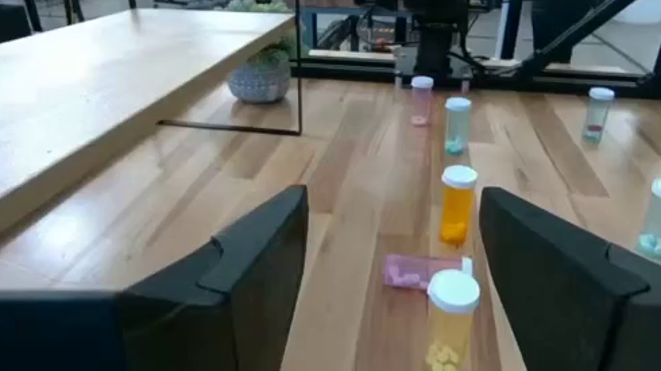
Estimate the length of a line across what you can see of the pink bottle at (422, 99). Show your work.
Actual size ≈ 6.4 cm
Edge pixels: (421, 125), (423, 77)
Apparent size = sqrt((423 - 421)^2 + (125 - 77)^2) = 48 px
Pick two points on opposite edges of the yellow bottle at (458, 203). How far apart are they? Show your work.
Actual size ≈ 6.8 cm
Edge pixels: (456, 245), (460, 166)
Apparent size = sqrt((460 - 456)^2 + (245 - 166)^2) = 79 px
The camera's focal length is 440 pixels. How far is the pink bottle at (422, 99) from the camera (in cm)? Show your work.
Distance = focal length * actual size / apparent size = 440 * 6.4 / 48 = 58.7 cm
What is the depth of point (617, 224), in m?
0.389
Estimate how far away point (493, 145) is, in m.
0.530
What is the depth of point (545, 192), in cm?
43.6
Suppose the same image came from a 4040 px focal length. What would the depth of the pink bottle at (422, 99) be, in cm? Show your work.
Distance = focal length * actual size / apparent size = 4040 * 6.4 / 48 = 538.7 cm
